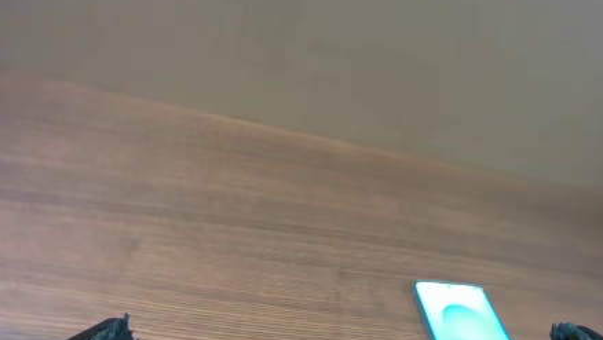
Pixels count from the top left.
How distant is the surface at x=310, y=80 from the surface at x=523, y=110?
31.2 centimeters
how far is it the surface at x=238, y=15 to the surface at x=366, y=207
28.2 centimeters
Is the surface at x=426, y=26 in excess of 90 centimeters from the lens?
No
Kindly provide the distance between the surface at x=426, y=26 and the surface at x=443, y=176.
20.3 centimeters
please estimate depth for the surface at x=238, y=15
56.3 centimeters
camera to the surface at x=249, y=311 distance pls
32.9 centimeters
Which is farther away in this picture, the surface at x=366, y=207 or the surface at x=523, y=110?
The surface at x=523, y=110
